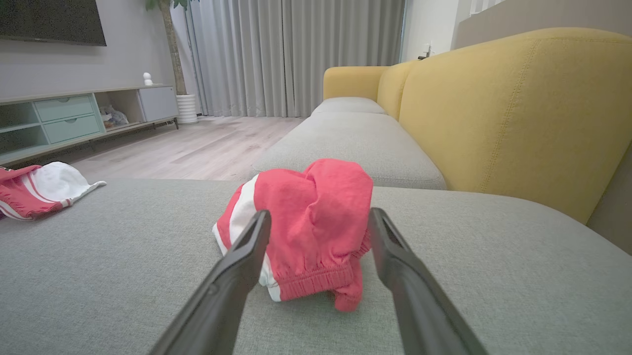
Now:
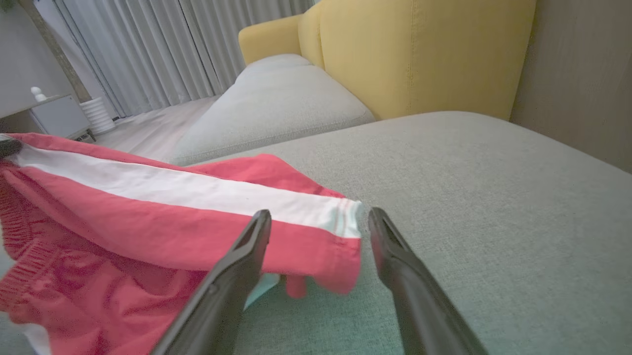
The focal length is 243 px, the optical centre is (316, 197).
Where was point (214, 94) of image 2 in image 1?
[287, 116]
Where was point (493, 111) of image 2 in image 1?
[572, 210]
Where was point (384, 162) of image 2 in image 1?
[465, 238]
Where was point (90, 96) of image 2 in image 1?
[186, 91]
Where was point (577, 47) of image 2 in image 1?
out of view
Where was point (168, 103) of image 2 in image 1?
[245, 114]
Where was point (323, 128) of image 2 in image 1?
[395, 181]
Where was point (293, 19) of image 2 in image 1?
[378, 69]
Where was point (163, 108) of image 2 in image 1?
[240, 117]
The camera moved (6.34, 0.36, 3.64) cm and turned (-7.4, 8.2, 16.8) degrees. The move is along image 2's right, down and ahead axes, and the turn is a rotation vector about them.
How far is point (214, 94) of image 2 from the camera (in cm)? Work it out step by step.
In image 1: (287, 116)
Lens distortion: small
Corrected for the turn = (287, 116) rotated by (7.4, -8.2, -16.8) degrees = (219, 95)
Shift in x = 219 - 214 = 5 px, too small to triangulate
Estimated depth: about 334.5 cm
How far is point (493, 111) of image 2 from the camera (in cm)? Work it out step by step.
In image 1: (572, 210)
Lens distortion: too large to triangulate
Estimated depth: about 59.0 cm
